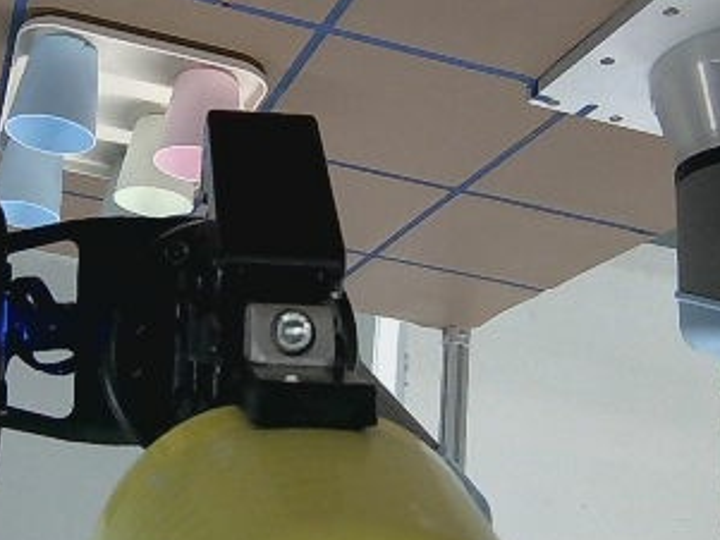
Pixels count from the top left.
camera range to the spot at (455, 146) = 1.090 metres
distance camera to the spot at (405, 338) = 1.778 metres
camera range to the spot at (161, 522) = 0.187 metres
